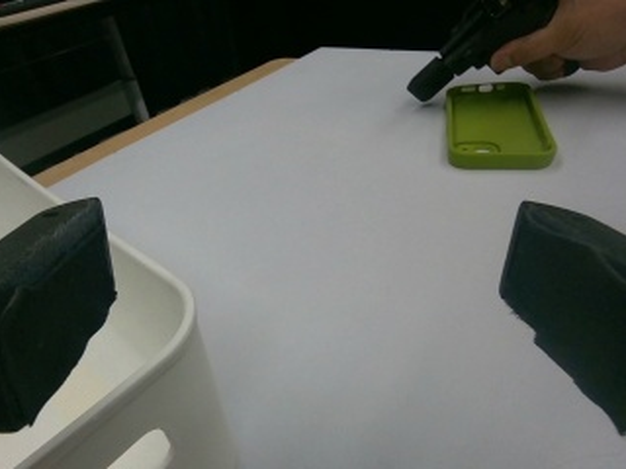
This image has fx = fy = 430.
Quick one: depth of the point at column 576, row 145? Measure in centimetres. 36.0 cm
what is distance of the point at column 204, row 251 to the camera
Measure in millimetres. 298 mm
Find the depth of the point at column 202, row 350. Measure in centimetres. 12.8 cm
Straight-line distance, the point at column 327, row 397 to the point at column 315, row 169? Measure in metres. 0.224 m
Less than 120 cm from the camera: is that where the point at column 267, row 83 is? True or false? true
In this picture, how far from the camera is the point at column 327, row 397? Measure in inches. 7.8 in
